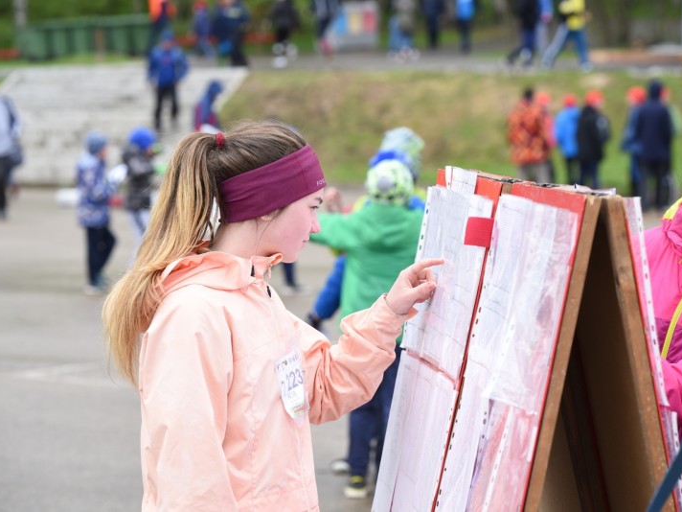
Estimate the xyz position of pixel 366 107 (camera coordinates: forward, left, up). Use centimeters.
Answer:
(2340, -54, 314)

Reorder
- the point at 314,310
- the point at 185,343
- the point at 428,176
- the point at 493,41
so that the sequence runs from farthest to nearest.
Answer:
the point at 493,41, the point at 428,176, the point at 314,310, the point at 185,343

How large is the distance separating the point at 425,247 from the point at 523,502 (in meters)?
0.93

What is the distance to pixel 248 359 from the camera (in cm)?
269

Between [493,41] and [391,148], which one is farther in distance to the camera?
[493,41]

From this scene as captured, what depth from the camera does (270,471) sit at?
271cm

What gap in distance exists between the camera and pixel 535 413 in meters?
2.34

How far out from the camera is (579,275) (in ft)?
7.42

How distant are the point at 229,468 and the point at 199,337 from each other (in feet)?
1.08

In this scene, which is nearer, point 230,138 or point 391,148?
point 230,138

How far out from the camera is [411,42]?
29.5 meters

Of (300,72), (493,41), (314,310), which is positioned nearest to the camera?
(314,310)

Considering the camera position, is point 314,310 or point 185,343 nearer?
point 185,343

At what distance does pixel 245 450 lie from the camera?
2.68 m

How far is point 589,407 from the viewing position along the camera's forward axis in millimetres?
2733

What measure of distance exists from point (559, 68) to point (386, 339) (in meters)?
21.6

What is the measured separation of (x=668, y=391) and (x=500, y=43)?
32418 millimetres

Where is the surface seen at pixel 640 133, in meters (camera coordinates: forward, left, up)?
(16.22, -4.41, 1.80)

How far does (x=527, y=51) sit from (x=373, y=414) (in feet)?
63.1

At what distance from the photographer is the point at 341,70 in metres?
25.0

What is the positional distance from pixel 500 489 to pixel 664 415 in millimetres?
387

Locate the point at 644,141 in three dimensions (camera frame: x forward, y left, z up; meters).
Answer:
(16.10, -4.43, 1.67)

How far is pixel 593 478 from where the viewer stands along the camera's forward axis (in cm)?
279
